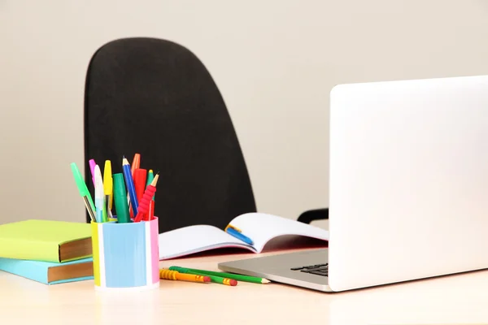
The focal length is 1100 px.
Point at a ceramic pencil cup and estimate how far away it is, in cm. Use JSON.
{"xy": [125, 255], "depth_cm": 162.4}
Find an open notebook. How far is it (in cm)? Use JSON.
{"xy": [224, 239], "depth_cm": 197.7}
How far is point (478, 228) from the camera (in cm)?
171.1
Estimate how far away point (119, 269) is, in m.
1.63
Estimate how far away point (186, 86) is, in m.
2.69
